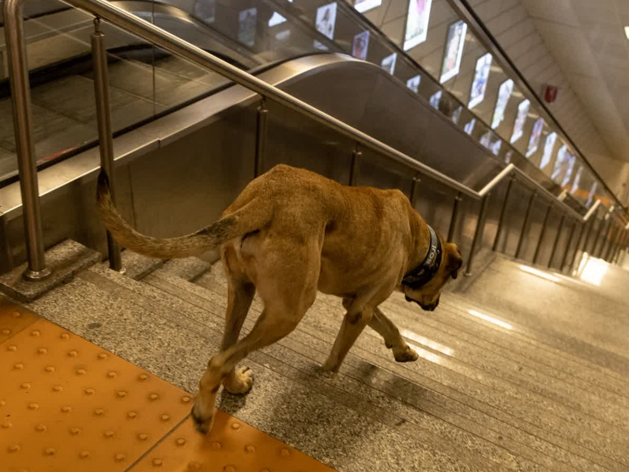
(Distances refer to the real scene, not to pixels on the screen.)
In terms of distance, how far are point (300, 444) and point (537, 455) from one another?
865 mm

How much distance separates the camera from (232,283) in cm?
233

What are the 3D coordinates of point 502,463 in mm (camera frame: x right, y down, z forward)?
(572, 695, 2343)

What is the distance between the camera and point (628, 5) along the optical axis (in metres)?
10.3

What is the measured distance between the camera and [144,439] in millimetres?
2211

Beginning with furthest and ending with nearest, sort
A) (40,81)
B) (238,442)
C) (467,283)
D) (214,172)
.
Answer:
(467,283) > (214,172) > (40,81) > (238,442)

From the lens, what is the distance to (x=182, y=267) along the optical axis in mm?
3419

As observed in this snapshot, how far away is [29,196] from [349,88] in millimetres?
2849

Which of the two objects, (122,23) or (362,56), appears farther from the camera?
(362,56)

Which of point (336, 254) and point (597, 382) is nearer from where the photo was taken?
point (336, 254)

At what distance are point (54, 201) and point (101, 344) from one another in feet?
2.20

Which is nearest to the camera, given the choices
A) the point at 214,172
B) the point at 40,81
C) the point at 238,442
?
the point at 238,442

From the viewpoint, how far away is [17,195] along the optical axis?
2.78 m

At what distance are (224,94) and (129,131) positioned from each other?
62cm

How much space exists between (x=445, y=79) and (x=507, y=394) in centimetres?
400

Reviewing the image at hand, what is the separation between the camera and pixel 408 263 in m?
2.81

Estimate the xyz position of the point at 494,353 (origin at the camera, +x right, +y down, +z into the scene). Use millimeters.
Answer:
(950, 620, 4023)

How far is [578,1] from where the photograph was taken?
1128cm

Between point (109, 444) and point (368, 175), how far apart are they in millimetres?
3699

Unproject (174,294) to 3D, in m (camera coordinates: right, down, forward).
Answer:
(-0.56, 0.23, 3.00)

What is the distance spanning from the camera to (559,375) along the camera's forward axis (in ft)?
13.1

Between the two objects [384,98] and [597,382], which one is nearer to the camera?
[597,382]

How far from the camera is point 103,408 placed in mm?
2295
